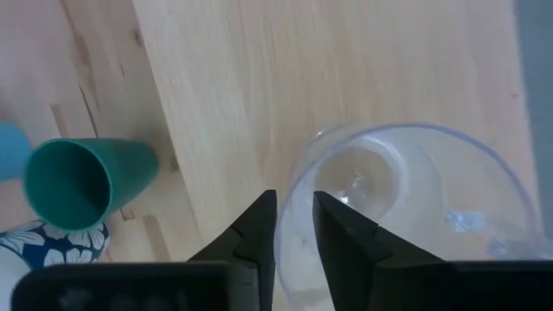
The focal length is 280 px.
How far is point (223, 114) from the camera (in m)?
0.164
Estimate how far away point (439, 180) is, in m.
0.160
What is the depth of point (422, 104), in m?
0.151
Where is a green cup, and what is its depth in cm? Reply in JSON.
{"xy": [87, 174], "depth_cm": 28.6}
